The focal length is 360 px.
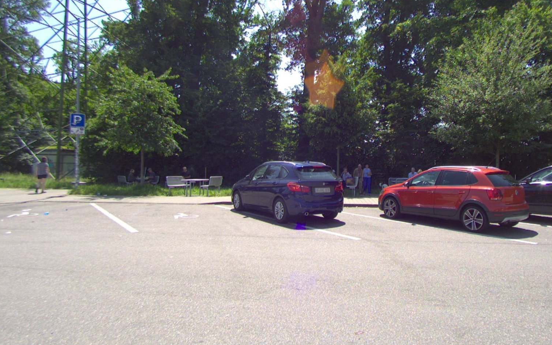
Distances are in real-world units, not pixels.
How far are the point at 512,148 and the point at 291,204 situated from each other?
57.7 ft

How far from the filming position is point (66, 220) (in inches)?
380

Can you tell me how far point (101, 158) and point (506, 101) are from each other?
29.5m

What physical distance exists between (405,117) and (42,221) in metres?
21.9

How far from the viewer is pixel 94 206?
41.8 ft

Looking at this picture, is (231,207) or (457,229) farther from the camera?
(231,207)

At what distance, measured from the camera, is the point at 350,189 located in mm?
18943

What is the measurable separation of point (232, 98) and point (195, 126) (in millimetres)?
4094

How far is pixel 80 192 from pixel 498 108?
19.6 meters

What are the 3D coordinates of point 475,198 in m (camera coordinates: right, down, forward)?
(4.55, 0.57, 8.03)

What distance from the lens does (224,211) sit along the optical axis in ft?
37.9

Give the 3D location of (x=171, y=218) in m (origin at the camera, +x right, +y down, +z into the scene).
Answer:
(-2.80, 1.19, 9.95)

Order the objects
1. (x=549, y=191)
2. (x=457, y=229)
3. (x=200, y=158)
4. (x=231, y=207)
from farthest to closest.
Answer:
(x=200, y=158) → (x=231, y=207) → (x=549, y=191) → (x=457, y=229)

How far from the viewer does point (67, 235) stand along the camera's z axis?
7.60 meters

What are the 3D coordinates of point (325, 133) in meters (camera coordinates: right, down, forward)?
(2.54, -1.91, 18.29)

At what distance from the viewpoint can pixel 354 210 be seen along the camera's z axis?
38.3 feet

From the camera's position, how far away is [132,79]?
18.5 m

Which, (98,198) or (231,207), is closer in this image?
(231,207)

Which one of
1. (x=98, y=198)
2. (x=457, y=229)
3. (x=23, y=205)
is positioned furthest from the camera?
(x=98, y=198)

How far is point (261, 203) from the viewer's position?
403 inches

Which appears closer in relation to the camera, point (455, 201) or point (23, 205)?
point (455, 201)

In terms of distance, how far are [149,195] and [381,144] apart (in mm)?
15206

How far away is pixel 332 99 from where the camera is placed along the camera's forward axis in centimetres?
1819
